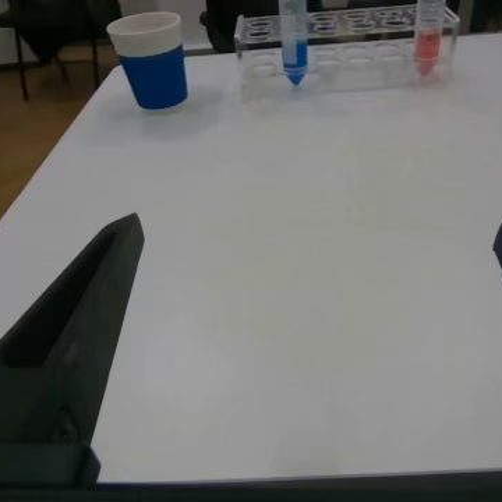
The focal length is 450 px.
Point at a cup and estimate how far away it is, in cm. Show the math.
Position in the image: (145, 34)
Edges: (122, 64), (183, 58)
Span in the image = √((183 − 122)² + (64 − 58)²) = 61 px
True span ≈ 6.4 cm
Depth = focal length × true span ÷ span in the image = 450 × 6.4 ÷ 61 = 47.2 cm
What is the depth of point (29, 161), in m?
1.93
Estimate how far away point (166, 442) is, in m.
0.23
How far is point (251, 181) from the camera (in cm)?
39.7
